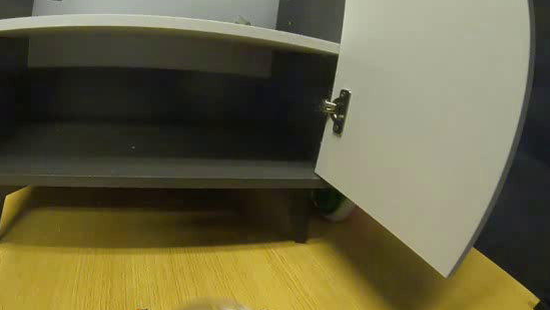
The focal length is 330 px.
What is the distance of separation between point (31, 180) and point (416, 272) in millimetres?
526

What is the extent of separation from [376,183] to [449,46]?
0.541 feet

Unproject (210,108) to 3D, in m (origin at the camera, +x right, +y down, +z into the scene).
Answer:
(-0.116, -0.098, 0.577)

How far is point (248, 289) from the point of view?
33.6cm

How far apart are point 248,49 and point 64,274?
0.51 m

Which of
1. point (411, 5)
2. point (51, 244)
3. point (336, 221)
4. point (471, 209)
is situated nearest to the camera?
point (471, 209)

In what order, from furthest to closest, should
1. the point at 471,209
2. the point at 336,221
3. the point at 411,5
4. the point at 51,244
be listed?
1. the point at 336,221
2. the point at 51,244
3. the point at 411,5
4. the point at 471,209

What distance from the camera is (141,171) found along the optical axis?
0.33 meters

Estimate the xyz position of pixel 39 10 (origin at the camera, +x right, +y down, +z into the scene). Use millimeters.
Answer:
(-400, -316, 408)

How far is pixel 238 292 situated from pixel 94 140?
301 mm

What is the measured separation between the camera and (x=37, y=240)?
0.32m

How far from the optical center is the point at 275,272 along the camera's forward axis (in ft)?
1.23

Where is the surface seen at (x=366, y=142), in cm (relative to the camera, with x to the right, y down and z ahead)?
(9.7, -1.5, 32.9)

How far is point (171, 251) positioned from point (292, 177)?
0.606 feet

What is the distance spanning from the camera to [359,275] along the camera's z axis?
1.294ft

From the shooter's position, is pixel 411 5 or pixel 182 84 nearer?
pixel 411 5

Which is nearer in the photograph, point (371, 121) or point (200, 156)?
point (371, 121)

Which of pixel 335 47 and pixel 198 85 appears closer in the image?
pixel 335 47

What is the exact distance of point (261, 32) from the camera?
32.7 cm

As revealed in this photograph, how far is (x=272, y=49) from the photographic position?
1.889ft

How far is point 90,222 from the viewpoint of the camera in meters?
0.39

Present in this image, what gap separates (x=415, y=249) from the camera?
0.26 m

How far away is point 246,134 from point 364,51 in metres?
0.26
